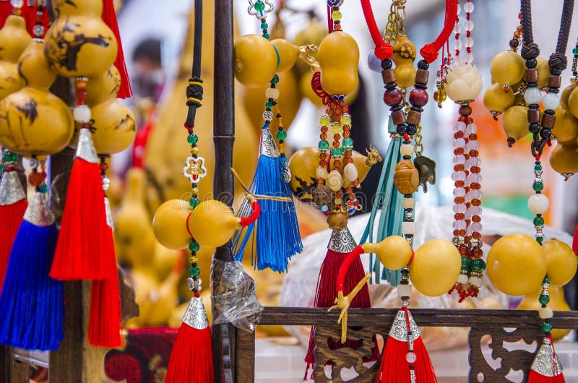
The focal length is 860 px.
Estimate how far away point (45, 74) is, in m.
0.553
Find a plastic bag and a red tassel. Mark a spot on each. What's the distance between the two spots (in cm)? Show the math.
Plastic bag: at (234, 296), depth: about 62.4 cm
Red tassel: at (329, 298), depth: about 65.7 cm
Difference in the image plane: about 7.1 cm
Depth difference = 65.7 - 62.4 = 3.3 cm
Distance = sqrt(difference in the image plane^2 + depth difference^2) = sqrt(7.1^2 + 3.3^2) = 7.8 cm
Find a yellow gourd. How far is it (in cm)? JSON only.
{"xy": [339, 63], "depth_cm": 62.7}
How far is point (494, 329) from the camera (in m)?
0.642
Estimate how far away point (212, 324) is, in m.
0.633
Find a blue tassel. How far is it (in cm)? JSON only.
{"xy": [387, 211], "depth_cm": 66.3}
